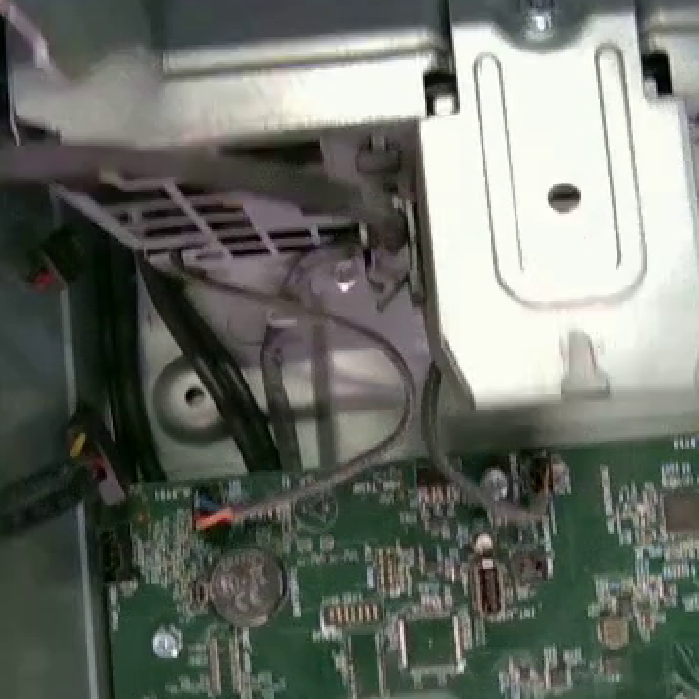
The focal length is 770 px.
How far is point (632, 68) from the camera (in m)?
0.136
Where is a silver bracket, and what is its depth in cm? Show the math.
Position in the image: (564, 245)
Opposite edges: (423, 182), (689, 158)
Span in pixels = √((689 − 423)² + (182 − 158)²) = 267 px
True span ≈ 4.8 cm
Depth = focal length × true span ÷ span in pixels = 770 × 4.8 ÷ 267 = 13.8 cm
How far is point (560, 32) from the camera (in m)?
0.137
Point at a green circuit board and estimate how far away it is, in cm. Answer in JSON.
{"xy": [698, 583], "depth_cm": 21.3}
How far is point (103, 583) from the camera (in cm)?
21.0
